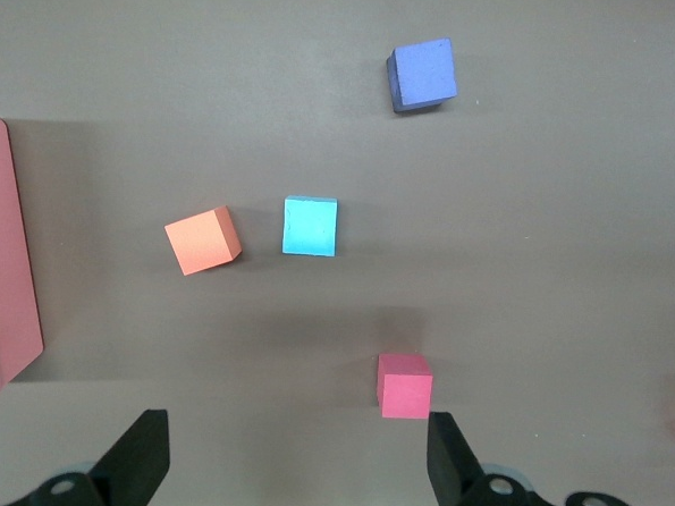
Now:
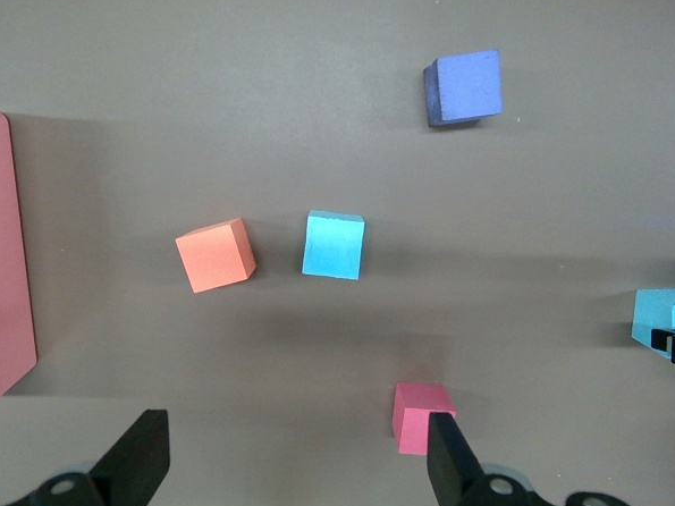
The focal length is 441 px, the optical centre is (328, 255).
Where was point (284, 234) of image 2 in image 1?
[265, 218]
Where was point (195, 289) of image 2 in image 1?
[185, 272]
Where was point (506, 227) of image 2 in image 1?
[472, 203]
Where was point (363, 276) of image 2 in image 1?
[339, 253]
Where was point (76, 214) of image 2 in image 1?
[73, 210]
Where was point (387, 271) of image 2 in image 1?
[363, 249]
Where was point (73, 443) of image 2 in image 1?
[80, 424]
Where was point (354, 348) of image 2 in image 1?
[337, 323]
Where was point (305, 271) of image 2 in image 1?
[285, 251]
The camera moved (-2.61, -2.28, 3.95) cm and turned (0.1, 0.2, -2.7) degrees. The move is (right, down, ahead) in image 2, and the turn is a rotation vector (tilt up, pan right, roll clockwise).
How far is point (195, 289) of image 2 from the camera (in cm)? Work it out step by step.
Same point in image 1: (185, 272)
Lens distortion: small
With the camera's turn undone = (185, 272) rotated by (-0.1, -0.2, 2.7) degrees = (183, 266)
Shift in y = 266 - 289 = -23 px
Pixels from centre = 266 - 255 = 11 px
Depth = (focal length * move down - pixels from centre * move ahead) / shift = (441 * (-2.28) - 11 * 3.95) / (-23) = (-1005.48 - 43.45) / (-23) = -1048.93 / (-23) = 45.6 cm
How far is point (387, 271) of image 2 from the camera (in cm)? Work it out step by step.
Same point in image 1: (363, 249)
Lens distortion: small
With the camera's turn undone = (363, 249) rotated by (-0.1, -0.2, 2.7) degrees = (362, 251)
Shift in x = 362 - 387 = -25 px
Pixels from centre = 362 - 328 = 34 px
Depth = (focal length * move right - pixels from centre * move ahead) / shift = (441 * (-2.61) - 34 * 3.95) / (-25) = (-1151.01 - 134.3) / (-25) = -1285.31 / (-25) = 51.4 cm
